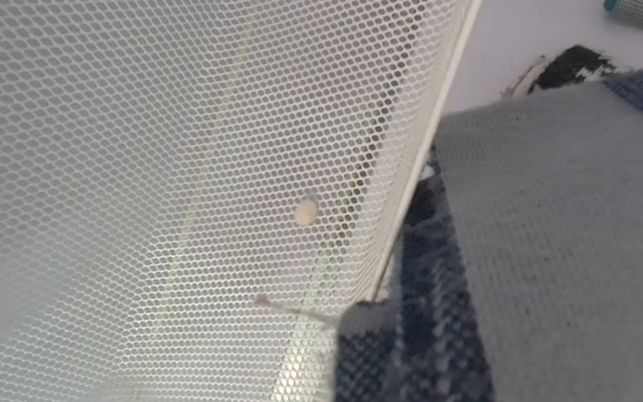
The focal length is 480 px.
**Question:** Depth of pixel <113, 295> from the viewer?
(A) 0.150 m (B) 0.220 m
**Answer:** B

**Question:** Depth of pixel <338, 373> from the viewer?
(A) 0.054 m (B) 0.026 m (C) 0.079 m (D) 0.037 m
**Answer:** C

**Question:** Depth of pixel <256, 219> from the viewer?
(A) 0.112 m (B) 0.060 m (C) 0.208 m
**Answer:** C

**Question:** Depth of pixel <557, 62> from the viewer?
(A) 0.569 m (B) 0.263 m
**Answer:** B

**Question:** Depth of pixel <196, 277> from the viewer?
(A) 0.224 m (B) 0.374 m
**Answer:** A

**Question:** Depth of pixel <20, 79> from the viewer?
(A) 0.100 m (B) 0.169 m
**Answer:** B

